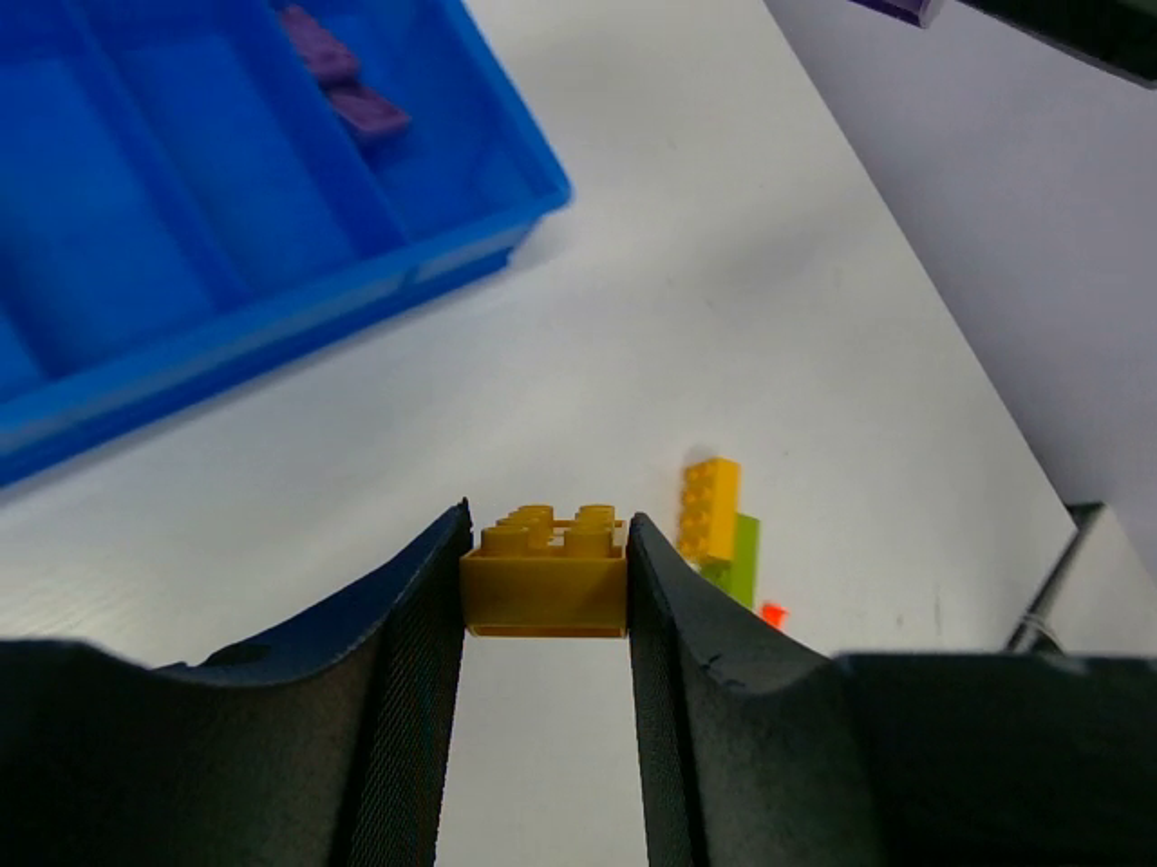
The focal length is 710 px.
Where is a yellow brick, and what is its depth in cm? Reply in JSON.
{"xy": [709, 513], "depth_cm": 43.7}
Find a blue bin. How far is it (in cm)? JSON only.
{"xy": [203, 230], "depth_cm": 30.7}
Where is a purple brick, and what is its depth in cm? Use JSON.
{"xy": [367, 112], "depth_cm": 39.3}
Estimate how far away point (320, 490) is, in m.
0.361
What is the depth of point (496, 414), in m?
0.419
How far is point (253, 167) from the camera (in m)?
0.383
